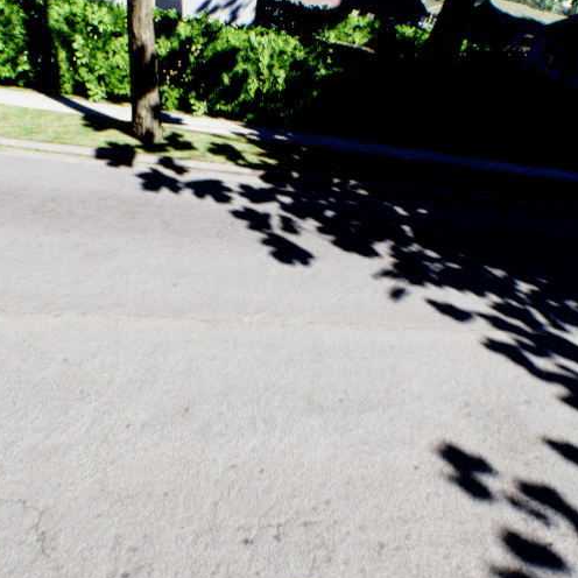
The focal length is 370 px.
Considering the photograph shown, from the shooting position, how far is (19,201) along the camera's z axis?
5446 mm

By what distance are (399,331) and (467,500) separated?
202 centimetres

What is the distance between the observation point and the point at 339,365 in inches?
171

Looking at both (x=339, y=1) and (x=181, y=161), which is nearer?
(x=181, y=161)

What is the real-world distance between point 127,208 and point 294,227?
2821mm

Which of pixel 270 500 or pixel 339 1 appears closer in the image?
pixel 270 500

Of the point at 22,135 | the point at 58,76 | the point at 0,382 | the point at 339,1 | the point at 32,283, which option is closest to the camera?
the point at 0,382

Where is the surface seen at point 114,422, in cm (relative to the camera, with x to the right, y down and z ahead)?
(-155, 118, 326)

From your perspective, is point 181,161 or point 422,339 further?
point 181,161

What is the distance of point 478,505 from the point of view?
3.48 meters

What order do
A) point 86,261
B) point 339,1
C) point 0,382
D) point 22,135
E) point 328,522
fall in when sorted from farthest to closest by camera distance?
point 339,1
point 22,135
point 86,261
point 0,382
point 328,522

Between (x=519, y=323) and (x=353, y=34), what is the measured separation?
39.7 m

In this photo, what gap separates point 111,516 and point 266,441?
4.42ft

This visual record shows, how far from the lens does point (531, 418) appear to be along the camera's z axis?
14.4 ft

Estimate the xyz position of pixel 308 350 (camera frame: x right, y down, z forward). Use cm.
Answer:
(21, 71, 441)

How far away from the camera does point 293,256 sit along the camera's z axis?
5836 millimetres

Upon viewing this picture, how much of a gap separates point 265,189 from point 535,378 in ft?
17.8

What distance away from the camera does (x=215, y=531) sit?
2833mm

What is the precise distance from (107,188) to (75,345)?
141 inches

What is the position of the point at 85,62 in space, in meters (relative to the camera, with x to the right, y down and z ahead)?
(-5.07, -5.64, 8.74)

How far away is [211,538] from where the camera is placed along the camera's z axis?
2794 millimetres

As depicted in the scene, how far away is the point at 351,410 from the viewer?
3917mm

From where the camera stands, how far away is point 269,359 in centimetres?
418
